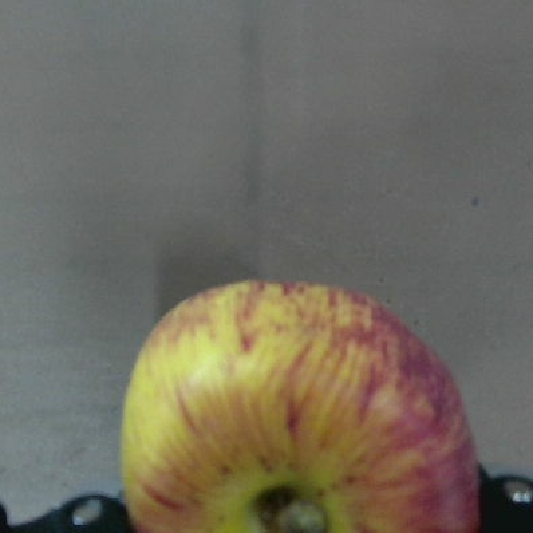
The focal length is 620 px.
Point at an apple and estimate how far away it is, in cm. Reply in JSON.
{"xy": [289, 409], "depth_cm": 9.1}
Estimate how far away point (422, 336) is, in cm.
16.2
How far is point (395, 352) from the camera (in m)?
0.099
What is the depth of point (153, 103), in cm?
16.4
